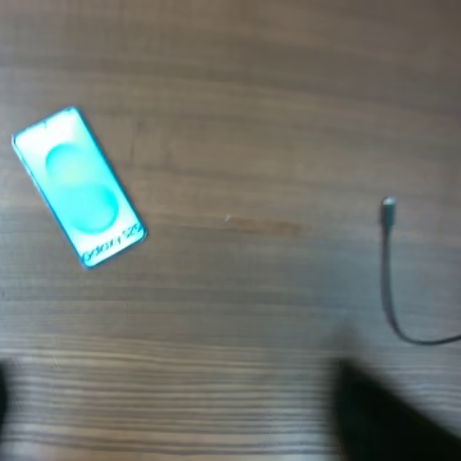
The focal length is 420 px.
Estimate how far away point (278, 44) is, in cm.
44.3
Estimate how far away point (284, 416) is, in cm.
45.1
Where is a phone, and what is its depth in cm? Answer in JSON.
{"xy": [56, 149], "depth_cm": 39.7}
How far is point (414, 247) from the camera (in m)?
0.47
